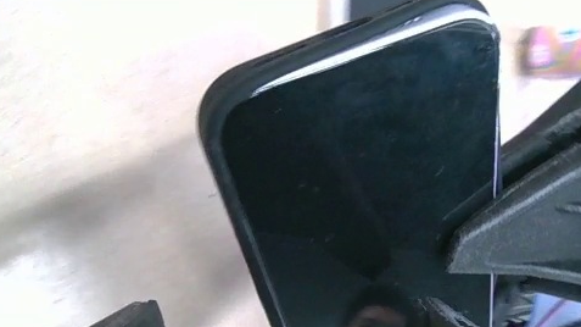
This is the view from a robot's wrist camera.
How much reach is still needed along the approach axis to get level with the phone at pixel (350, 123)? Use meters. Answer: 0.014 meters
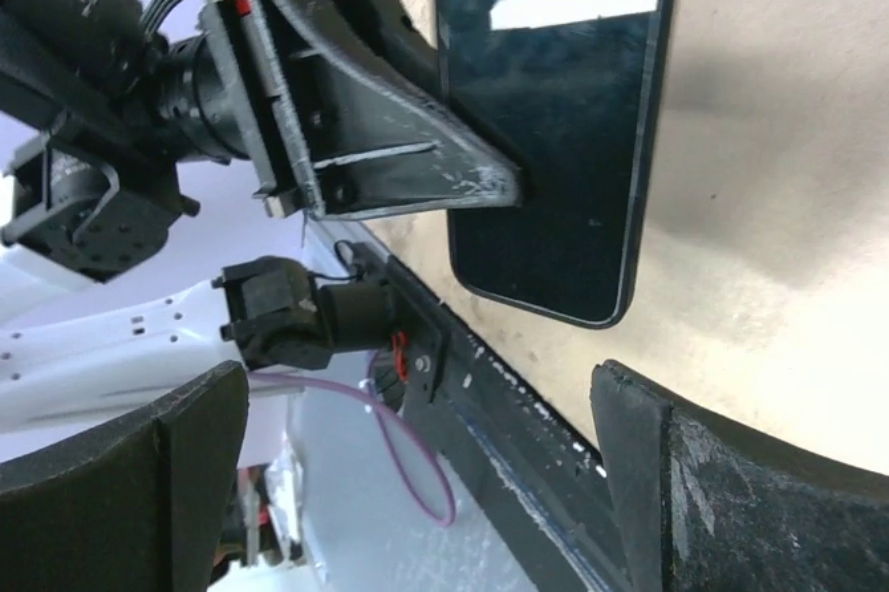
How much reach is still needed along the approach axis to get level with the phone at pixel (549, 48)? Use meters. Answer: 0.089 meters
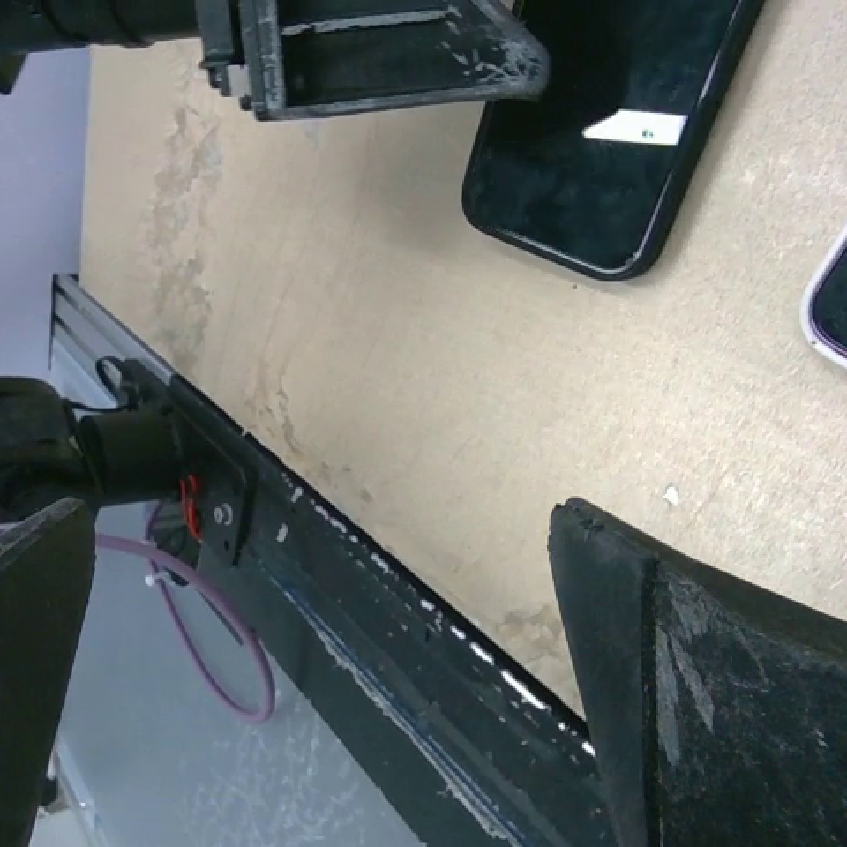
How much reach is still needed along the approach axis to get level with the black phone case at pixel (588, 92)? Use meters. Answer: 0.160 meters
